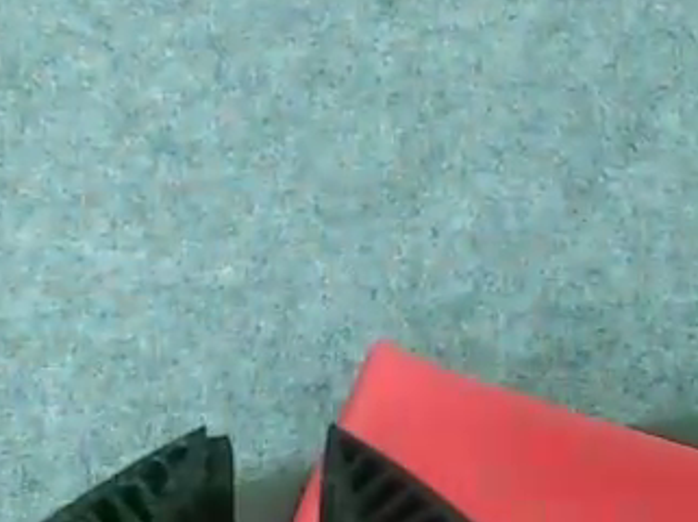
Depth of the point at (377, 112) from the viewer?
275 mm
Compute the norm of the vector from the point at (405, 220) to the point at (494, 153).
32 mm
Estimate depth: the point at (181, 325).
253 mm
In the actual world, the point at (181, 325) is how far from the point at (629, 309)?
117 mm
